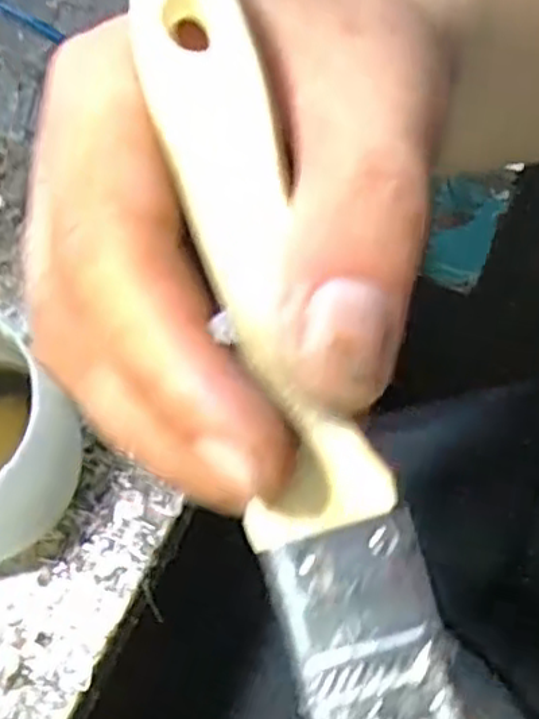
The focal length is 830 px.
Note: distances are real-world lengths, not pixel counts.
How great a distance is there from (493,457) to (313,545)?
340 millimetres

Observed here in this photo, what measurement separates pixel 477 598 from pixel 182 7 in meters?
0.354

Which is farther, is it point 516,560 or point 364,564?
point 516,560

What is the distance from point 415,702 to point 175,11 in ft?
0.388

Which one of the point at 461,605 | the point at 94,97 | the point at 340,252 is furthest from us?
the point at 461,605

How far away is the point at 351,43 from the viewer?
154 millimetres

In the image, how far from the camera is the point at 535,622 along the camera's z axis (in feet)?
1.344

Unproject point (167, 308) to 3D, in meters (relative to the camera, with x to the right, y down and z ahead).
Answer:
(-0.015, -0.007, 0.125)

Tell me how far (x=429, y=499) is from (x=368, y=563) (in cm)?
32.3

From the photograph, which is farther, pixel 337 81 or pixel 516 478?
pixel 516 478

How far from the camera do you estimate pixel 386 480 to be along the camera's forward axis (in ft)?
0.425

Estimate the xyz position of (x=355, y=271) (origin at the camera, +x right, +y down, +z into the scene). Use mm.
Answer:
(13, -13, 124)

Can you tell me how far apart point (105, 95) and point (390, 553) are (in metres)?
0.090

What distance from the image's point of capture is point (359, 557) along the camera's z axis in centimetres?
12.7

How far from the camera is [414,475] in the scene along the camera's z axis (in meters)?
0.444

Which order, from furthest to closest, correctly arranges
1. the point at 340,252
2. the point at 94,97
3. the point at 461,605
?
the point at 461,605 → the point at 94,97 → the point at 340,252

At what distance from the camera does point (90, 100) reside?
0.147 meters

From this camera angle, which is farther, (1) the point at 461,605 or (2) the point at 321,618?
(1) the point at 461,605

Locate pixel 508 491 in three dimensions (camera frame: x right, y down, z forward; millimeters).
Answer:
(129, 71, 438)

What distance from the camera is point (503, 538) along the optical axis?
1.406 ft

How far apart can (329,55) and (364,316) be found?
0.058 metres

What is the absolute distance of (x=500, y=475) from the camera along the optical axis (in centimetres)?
44.2

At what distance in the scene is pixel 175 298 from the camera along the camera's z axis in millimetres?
127
